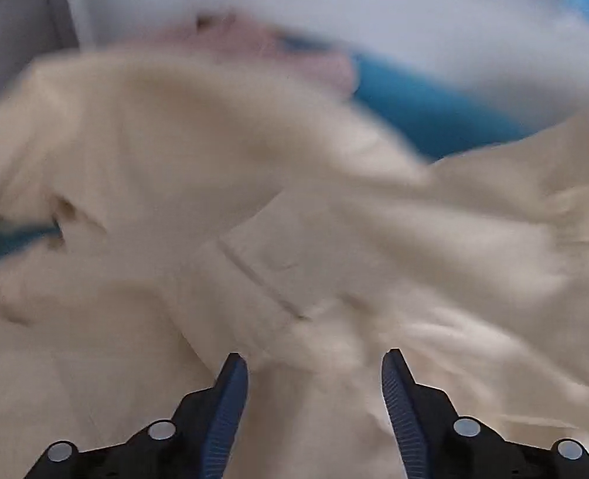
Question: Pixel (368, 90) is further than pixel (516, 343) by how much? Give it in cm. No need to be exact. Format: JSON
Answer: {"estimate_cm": 23}

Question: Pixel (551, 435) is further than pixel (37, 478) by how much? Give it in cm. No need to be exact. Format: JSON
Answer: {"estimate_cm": 7}

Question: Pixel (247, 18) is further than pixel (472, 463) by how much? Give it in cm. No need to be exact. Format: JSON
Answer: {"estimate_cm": 42}

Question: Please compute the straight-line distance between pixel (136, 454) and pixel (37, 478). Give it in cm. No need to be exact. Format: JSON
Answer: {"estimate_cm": 3}

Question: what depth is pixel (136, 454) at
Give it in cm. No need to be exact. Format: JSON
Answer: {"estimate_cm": 6}

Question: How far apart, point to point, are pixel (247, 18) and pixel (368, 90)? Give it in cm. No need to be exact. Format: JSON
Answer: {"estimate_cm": 25}

